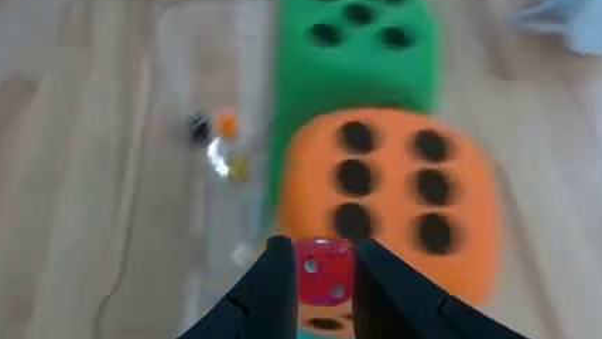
Find the distance between the die at column 325, row 273 and point column 120, row 141. 314 millimeters.
How far does the camera sit from the die at column 325, row 273? 106 millimeters.
Guess how far point column 396, row 223 is from the lens. 161 millimeters.
What's the straight distance from point column 396, row 223 over to point column 510, row 266? 214 millimeters.
Is it point column 304, row 295 or point column 260, row 54 that's closer to the camera? Point column 304, row 295.
Who is nearer to the camera, point column 510, row 266 or point column 294, row 52? Point column 294, row 52.
Find the depth of point column 505, row 113. 415 millimeters.
